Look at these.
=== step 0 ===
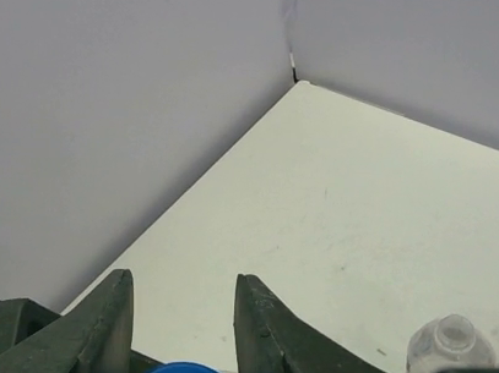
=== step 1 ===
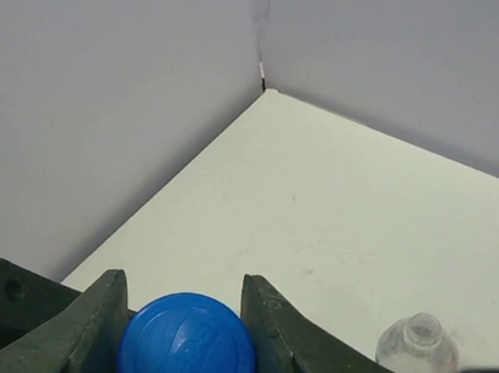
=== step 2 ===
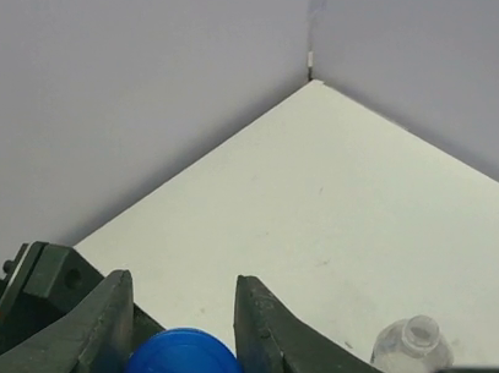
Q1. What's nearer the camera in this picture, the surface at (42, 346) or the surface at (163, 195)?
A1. The surface at (42, 346), it seems.

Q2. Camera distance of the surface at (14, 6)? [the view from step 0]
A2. Roughly 54.1 cm.

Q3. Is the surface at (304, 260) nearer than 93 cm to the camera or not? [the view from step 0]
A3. yes

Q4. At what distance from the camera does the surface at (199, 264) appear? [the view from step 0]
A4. It's about 76.6 cm away.

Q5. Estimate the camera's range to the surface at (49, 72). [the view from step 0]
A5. Close to 60.2 cm.

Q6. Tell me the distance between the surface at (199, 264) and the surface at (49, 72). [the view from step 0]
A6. The distance is about 33.5 cm.

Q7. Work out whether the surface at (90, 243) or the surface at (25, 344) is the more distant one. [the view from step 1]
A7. The surface at (90, 243).

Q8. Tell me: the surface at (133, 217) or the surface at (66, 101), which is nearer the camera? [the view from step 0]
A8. The surface at (66, 101), I think.

